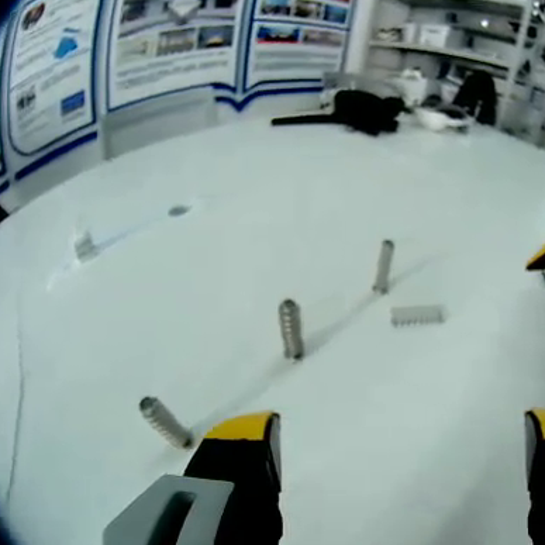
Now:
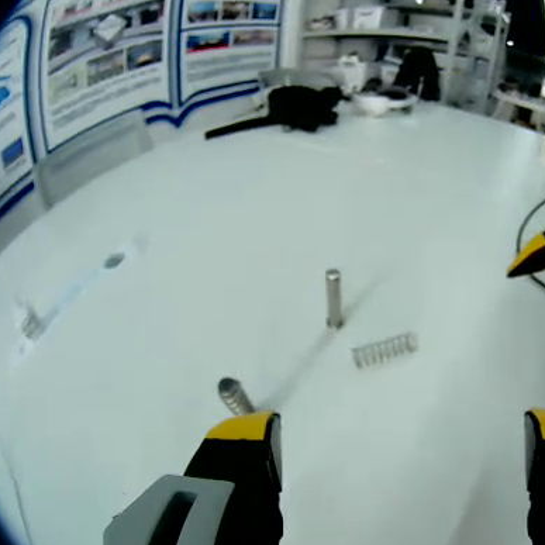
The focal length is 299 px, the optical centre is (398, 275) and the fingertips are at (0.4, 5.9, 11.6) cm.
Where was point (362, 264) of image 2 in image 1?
[409, 246]
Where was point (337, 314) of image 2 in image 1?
[383, 281]
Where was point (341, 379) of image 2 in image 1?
[378, 336]
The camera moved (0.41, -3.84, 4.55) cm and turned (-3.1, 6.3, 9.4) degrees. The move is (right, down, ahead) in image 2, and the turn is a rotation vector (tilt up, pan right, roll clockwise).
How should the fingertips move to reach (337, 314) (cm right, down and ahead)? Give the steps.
In image 1: (383, 281)
Lens distortion: small
With the camera's turn undone = (383, 281) rotated by (3.1, -6.3, -9.4) degrees = (350, 270)
Shift in y = 270 - 314 = -44 px
Pixels from centre = 270 - 275 = -5 px
Depth = (focal length * move down - pixels from centre * move ahead) / shift = (299 * (-3.84) - (-5) * 4.55) / (-44) = (-1148.16 - (-22.75)) / (-44) = -1125.41 / (-44) = 25.6 cm
Right of the camera = (x - centre x) * depth / focal length = (337 - 398) * 25.6 / 299 = -5.2 cm
Down from the camera = (y - centre y) * depth / focal length = (314 - 275) * 25.6 / 299 = 3.3 cm
From the fingertips = (right, down, depth) - fingertips = (-5.2, 3.3, 25.6) - (0.4, 5.9, 11.6) = (-5.6, -2.6, 14.0) cm
Between the fingers? no
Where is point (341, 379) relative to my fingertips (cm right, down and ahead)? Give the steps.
In image 1: (378, 336)
Lens distortion: too large to triangulate
Estimated depth: about 21.8 cm
Right of the camera: about -4.4 cm
Down from the camera: about 8.0 cm
From the fingertips = (right, down, depth) - fingertips = (-4.4, 8.0, 21.8) - (0.4, 5.9, 11.6) = (-4.8, 2.1, 10.2) cm
Between the fingers? no
